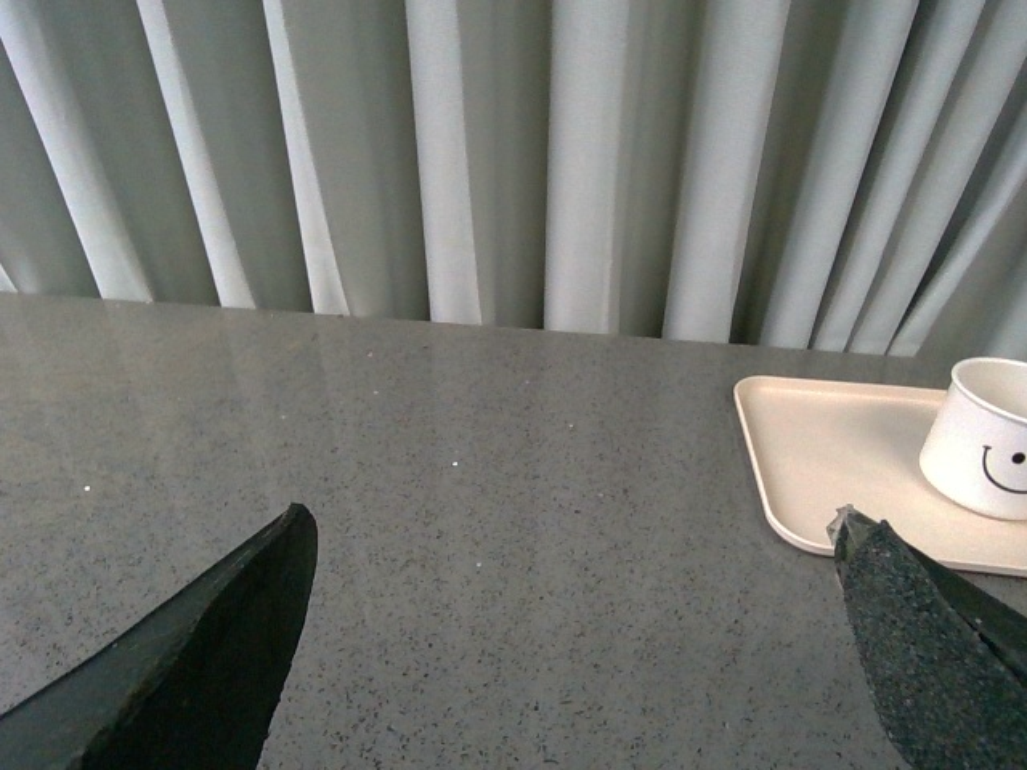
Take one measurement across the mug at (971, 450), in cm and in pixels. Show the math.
True span ≈ 10.8 cm
Edges: (971, 358), (971, 510)
Span in the image = 510 − 358 = 152 px
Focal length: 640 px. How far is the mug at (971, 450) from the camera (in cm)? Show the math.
Depth = focal length × true span ÷ span in the image = 640 × 10.8 ÷ 152 = 45.5 cm
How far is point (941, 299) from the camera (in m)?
0.616
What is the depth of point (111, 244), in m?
0.716
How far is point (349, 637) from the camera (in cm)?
35.6
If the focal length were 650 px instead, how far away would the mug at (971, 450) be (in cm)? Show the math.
Depth = focal length × true span ÷ span in the image = 650 × 10.8 ÷ 152 = 46.2 cm
